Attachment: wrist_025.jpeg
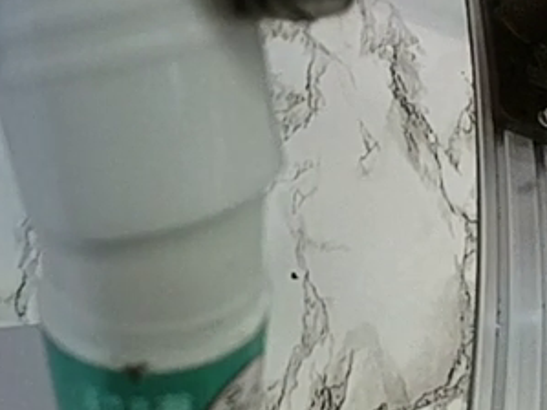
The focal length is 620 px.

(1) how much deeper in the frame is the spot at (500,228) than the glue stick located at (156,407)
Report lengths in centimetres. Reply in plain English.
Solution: by 27.1 centimetres
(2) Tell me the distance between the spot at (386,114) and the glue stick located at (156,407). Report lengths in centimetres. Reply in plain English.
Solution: About 30.5 centimetres apart.
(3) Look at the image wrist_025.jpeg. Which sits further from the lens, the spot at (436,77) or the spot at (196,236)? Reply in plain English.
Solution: I'd go with the spot at (436,77).
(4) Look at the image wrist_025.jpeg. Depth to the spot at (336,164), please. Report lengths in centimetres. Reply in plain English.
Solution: Somewhere near 31.2 centimetres.
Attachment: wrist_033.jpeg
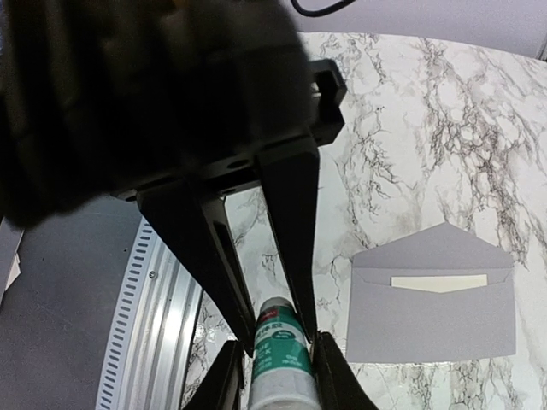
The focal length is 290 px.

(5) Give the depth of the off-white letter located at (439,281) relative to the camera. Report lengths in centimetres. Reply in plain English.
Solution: About 30.1 centimetres from the camera.
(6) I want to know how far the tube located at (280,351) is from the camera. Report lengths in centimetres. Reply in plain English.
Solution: Maybe 8.0 centimetres.
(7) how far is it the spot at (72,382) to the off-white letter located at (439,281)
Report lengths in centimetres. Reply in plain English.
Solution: Roughly 52.2 centimetres.
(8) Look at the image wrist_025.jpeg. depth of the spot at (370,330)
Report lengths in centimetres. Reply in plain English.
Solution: It's 27.2 centimetres away.
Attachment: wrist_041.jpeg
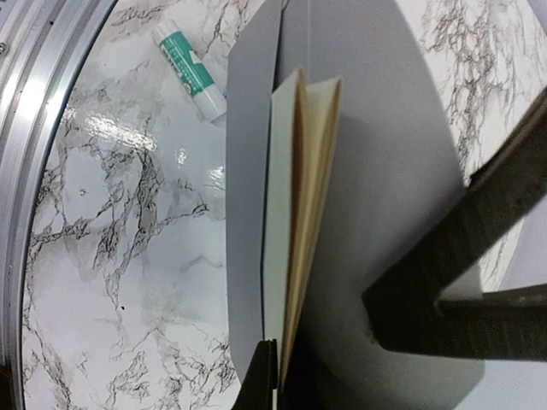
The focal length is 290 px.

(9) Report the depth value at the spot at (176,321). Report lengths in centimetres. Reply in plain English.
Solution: Depth: 23.8 centimetres.
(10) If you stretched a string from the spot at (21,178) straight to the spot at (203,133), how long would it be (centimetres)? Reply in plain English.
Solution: It's about 15.2 centimetres.
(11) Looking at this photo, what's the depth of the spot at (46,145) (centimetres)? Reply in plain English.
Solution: It's about 17.7 centimetres away.
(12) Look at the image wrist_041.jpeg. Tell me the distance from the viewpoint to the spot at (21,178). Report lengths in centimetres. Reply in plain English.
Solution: The camera is 17.4 centimetres from the spot at (21,178).
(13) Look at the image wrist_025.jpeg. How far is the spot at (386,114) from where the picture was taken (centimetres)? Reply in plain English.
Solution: Approximately 33.8 centimetres.
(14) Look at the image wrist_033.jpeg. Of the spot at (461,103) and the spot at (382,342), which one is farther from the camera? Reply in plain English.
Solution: I think the spot at (461,103).
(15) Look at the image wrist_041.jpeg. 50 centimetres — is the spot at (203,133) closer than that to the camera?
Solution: Yes
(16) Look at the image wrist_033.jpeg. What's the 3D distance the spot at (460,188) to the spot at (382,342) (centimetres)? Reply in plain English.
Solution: They're about 23.2 centimetres apart.
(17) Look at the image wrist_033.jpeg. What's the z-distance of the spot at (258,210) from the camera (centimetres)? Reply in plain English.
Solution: It's 39.2 centimetres away.
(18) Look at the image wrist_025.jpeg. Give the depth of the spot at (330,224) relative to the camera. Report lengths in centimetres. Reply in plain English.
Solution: Depth: 29.4 centimetres.
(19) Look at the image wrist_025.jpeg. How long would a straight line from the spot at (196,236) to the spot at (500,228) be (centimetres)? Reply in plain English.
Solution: About 30.5 centimetres.
